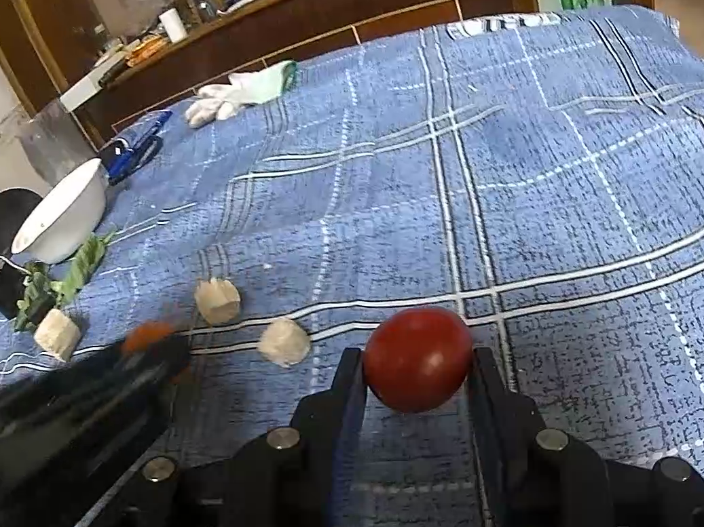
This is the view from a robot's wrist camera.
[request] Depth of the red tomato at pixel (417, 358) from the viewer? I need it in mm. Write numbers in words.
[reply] One hundred six millimetres
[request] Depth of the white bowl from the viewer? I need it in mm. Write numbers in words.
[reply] Three hundred twenty millimetres
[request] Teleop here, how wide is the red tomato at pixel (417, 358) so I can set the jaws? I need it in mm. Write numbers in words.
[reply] Twenty-nine millimetres
